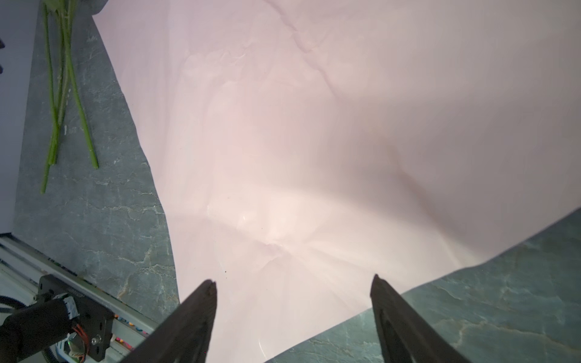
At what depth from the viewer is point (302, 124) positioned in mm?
216

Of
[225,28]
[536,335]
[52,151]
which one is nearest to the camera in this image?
[536,335]

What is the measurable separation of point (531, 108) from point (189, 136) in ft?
1.112

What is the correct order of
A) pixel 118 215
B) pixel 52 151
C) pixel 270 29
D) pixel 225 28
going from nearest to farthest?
pixel 270 29, pixel 225 28, pixel 118 215, pixel 52 151

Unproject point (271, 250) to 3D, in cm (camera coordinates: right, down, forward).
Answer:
(-2.4, 7.8, 22.4)

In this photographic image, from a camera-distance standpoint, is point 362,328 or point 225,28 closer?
point 362,328

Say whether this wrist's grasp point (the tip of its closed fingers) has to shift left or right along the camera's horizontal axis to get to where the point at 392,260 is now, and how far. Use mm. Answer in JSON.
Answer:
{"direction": "right", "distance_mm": 90}

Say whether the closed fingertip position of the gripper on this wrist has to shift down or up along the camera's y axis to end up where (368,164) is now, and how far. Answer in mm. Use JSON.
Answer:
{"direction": "up", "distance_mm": 60}

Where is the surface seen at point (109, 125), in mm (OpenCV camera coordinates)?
(-300, -76, 332)

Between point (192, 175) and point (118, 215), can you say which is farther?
point (118, 215)

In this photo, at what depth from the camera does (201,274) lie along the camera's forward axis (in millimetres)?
256

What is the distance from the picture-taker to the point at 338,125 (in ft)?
0.667

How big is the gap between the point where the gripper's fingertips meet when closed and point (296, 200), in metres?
0.124

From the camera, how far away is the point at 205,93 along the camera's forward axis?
26.3 centimetres

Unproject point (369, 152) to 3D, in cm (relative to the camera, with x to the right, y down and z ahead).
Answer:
(7.2, -2.0, 19.3)

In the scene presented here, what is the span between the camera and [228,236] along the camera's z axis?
0.244 meters

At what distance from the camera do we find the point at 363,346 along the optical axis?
0.621 feet

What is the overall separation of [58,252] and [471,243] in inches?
24.17

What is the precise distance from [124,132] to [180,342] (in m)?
0.357

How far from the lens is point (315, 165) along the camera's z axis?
210 mm

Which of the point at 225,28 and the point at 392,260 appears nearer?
the point at 392,260

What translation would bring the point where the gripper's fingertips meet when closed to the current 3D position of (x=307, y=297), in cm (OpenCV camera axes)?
(1.5, 6.7, 11.4)

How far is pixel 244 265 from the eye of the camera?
23.5 centimetres

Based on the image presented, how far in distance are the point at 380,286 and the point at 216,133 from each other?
0.769 ft

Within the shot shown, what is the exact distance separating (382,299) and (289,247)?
0.473 feet

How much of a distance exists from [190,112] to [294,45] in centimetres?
15.6

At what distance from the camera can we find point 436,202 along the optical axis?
173 millimetres
